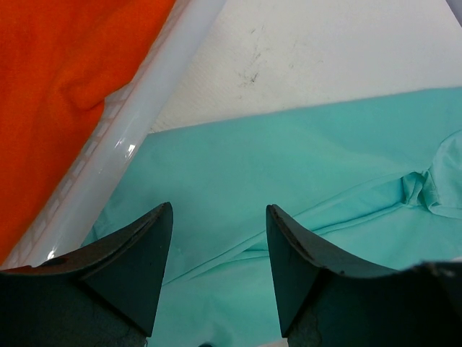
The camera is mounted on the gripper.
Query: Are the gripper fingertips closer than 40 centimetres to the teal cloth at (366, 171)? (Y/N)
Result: Y
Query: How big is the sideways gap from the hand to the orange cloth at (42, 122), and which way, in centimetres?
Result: Left: 8 centimetres
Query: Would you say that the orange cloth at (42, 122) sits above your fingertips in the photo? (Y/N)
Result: Y
